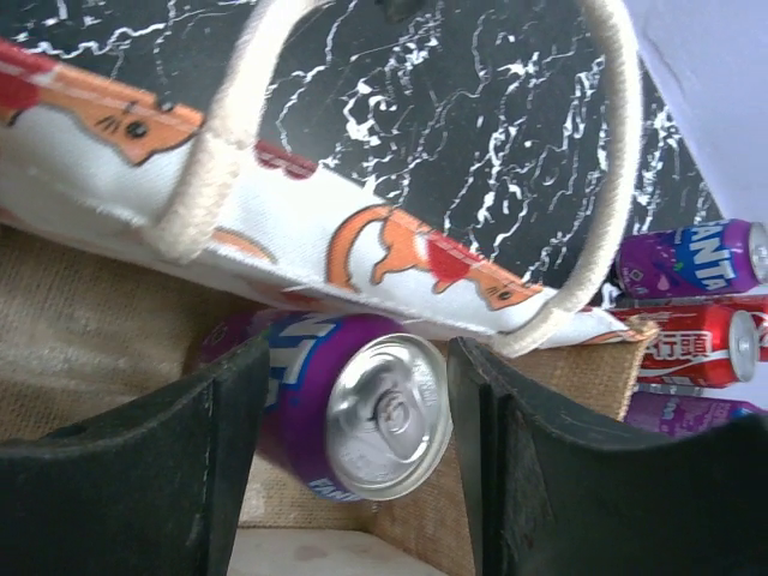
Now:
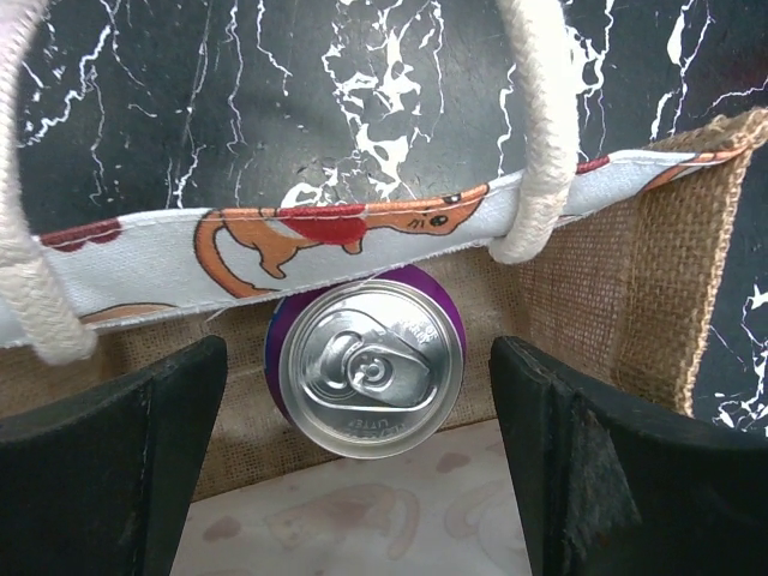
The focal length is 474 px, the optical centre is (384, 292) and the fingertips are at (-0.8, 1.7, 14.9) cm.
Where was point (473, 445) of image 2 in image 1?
[328, 544]
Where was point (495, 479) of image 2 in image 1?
[356, 572]
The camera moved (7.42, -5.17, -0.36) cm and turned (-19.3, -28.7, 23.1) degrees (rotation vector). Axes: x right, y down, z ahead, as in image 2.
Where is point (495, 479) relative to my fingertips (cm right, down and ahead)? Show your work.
In image 1: (356, 572)
Lens distortion: small
Without the rotation = (356, 572) rotated by (19.3, 28.7, -23.1) degrees = (679, 352)
Shift in x = 679 - 495 = 184 px
Pixels from centre = 679 - 384 = 295 px
Depth = (focal length * move right - pixels from centre * move ahead) / shift = (474 * 7.42 - 295 * (-0.36)) / 184 = (3517.08 - (-106.2)) / 184 = 3623.28 / 184 = 19.7 cm
Right of the camera = (x - centre x) * depth / focal length = (495 - 384) * 19.7 / 474 = 4.6 cm
Down from the camera = (y - centre y) * depth / focal length = (479 - 292) * 19.7 / 474 = 7.8 cm
Offset = (right, down, depth) - fingertips = (4.6, 7.8, 19.7) - (-0.8, 1.7, 14.9) = (5.4, 6.1, 4.8) cm
Would closing now pinch that exact spot? no
